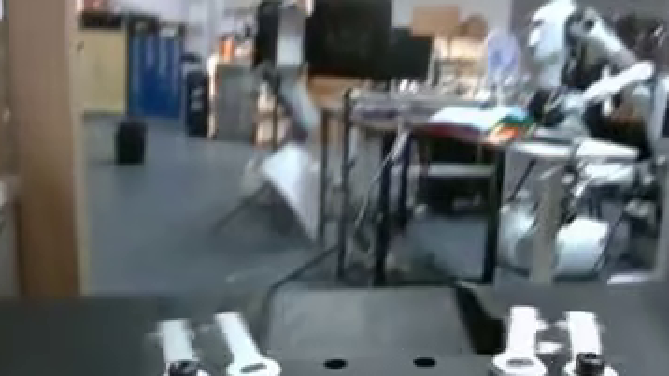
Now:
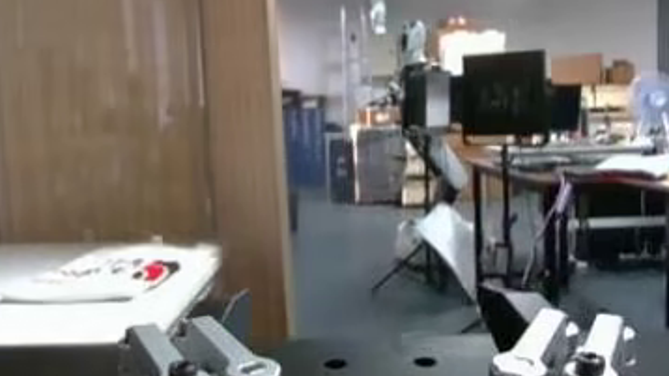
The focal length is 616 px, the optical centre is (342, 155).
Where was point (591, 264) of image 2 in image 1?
[426, 210]
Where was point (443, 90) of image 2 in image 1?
[298, 29]
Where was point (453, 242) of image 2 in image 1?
[298, 182]
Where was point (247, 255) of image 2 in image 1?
[44, 192]
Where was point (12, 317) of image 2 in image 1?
out of view
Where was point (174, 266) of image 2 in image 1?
out of view
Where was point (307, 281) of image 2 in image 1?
[146, 217]
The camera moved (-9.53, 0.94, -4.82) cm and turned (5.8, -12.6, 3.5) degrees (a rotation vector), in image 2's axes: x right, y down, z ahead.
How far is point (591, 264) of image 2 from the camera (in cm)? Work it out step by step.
In image 1: (426, 210)
Lens distortion: small
Corrected for the turn = (426, 210) rotated by (-5.8, 12.6, -3.5) degrees = (579, 269)
Parallax in x = 579 − 591 = -12 px
Pixels from centre = 579 − 342 = 237 px
Depth = (focal length × move right − pixels from centre × move ahead) / parallax = (616 × (-9.53) − 237 × (-4.82)) / (-12) = (-5870.48 − (-1142.34)) / (-12) = -4728.14 / (-12) = 394.0 cm
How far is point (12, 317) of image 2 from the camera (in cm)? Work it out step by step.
In image 1: out of view, so can't triangulate
Depth ≈ 81.0 cm
